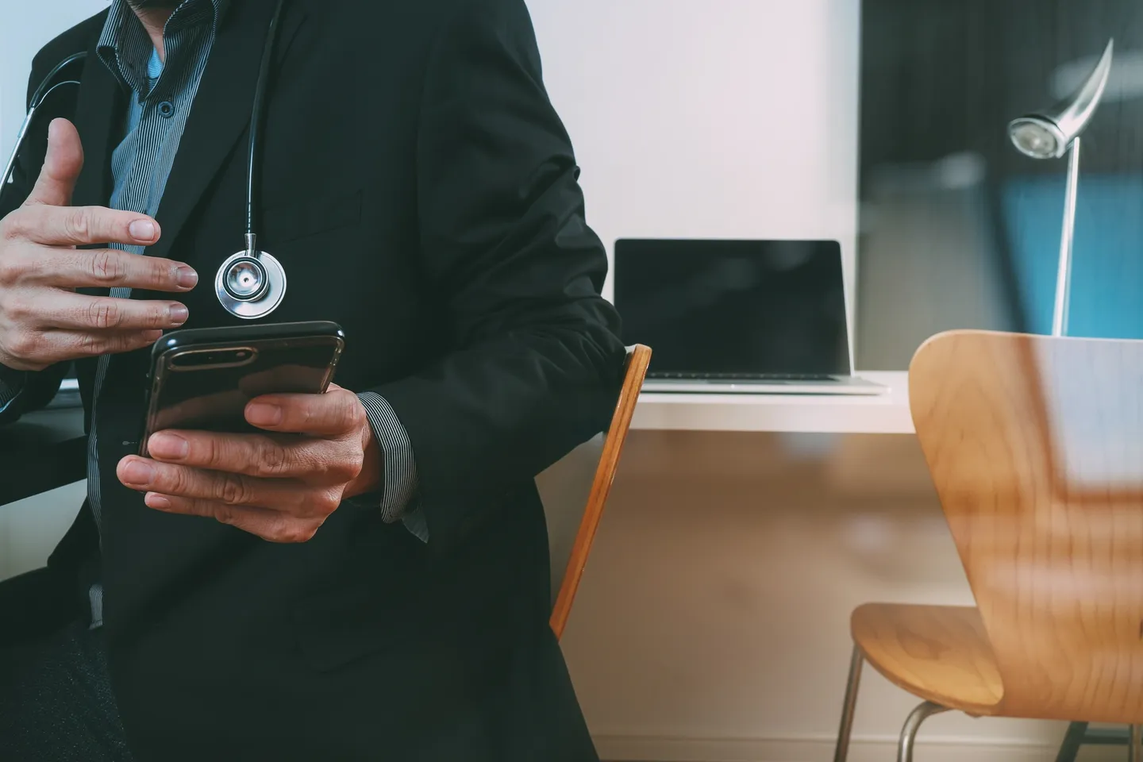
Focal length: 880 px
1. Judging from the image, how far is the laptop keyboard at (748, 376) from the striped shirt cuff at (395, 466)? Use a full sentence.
A string stretched from the laptop keyboard at (748, 376) to the striped shirt cuff at (395, 466) would measure 28.3 inches.
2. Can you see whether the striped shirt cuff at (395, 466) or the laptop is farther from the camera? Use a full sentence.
Of the striped shirt cuff at (395, 466) and the laptop, the one farther from the camera is the laptop.
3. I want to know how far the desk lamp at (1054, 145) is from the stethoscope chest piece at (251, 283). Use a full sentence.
The desk lamp at (1054, 145) and the stethoscope chest piece at (251, 283) sit about 42.1 inches from each other.
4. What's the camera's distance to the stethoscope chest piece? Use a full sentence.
Seen from the camera, the stethoscope chest piece lies at a depth of 25.1 inches.
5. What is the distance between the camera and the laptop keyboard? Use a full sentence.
The camera sees the laptop keyboard at a depth of 46.9 inches.
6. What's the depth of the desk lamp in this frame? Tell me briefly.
The desk lamp sits 46.7 inches from the camera.
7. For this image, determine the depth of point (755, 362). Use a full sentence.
Seen from the camera, point (755, 362) lies at a depth of 47.8 inches.
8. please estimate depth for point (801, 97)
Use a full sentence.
In this image, the depth of point (801, 97) is roughly 49.5 inches.
